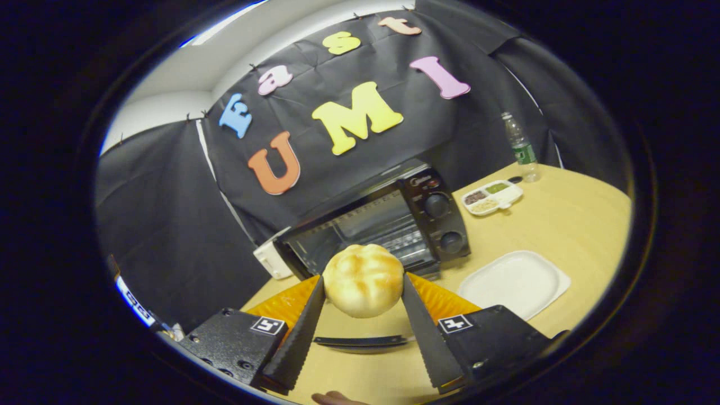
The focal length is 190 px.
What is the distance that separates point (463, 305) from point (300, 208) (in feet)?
2.88

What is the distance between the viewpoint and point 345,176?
79.5 centimetres

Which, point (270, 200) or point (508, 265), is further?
point (270, 200)

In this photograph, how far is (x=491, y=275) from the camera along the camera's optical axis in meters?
0.21

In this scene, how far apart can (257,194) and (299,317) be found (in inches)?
37.78

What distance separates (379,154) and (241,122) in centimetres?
82.9

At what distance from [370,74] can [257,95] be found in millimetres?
640

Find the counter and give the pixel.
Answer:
(568, 225)

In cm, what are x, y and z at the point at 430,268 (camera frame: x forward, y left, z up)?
(28.9, -12.1, -12.6)

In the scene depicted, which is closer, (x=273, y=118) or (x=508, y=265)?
(x=508, y=265)

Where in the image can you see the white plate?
(514, 281)

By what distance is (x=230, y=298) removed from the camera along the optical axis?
71.4 centimetres

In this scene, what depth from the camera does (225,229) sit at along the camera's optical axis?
0.74 m

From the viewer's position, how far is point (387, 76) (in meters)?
0.63

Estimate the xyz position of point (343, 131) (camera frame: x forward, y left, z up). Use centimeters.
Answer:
(74.6, 8.2, 37.9)

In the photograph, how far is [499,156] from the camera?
2.003 feet

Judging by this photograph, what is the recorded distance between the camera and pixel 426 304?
90mm

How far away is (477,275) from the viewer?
8.99 inches

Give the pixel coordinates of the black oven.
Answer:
(388,222)

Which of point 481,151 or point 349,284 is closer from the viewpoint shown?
point 349,284
